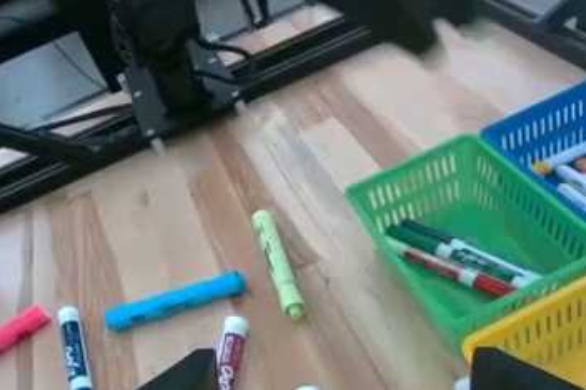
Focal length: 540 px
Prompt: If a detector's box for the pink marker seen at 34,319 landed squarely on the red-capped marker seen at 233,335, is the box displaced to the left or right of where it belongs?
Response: right

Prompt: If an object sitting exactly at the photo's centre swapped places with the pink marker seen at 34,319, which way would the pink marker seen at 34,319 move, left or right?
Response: right

